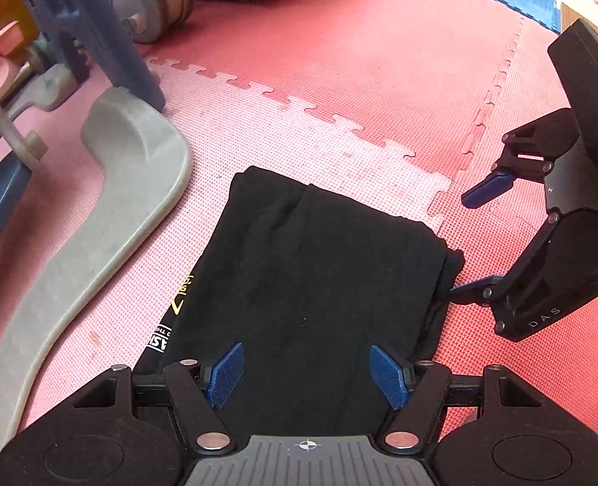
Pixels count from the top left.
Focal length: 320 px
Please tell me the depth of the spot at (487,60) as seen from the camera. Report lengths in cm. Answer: 51.9 centimeters
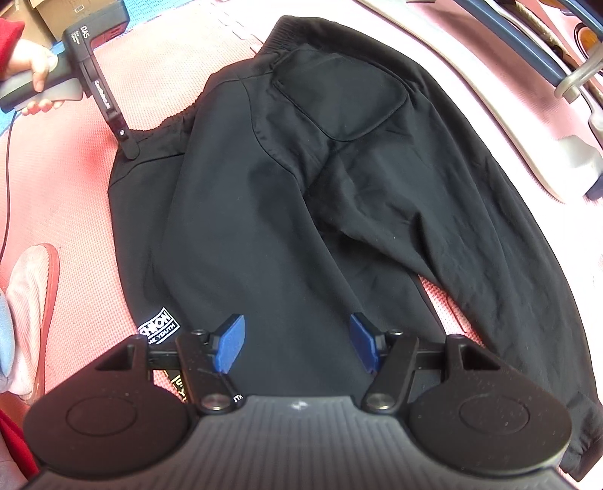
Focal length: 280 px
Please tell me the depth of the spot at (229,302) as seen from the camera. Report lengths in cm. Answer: 24.2 centimeters
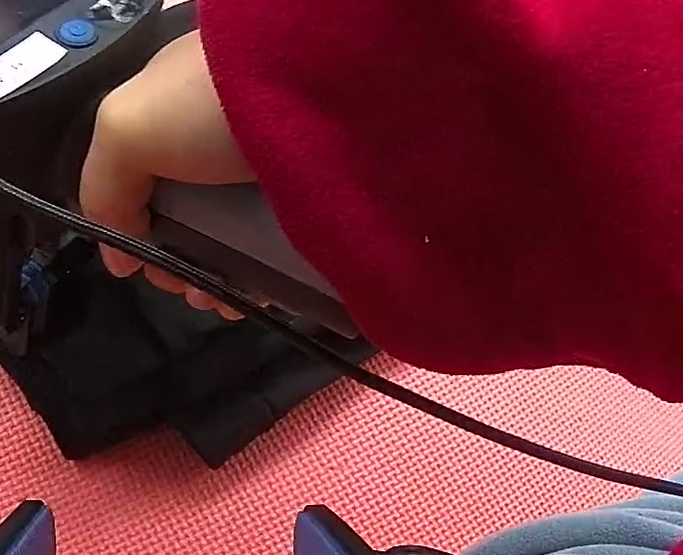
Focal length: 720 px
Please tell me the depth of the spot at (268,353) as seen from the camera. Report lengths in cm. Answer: 37.5 centimeters
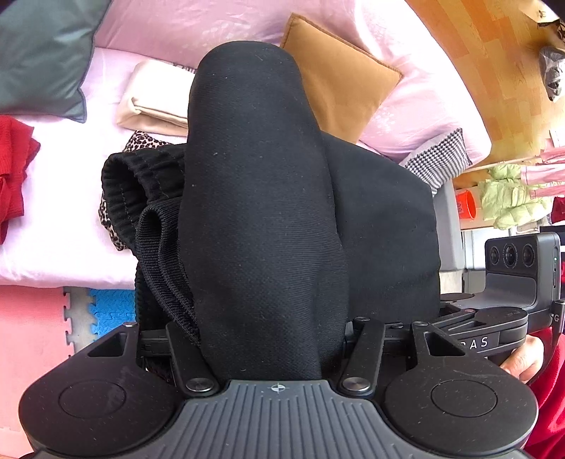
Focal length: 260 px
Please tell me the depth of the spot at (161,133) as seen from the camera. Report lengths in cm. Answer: 56.8 centimeters
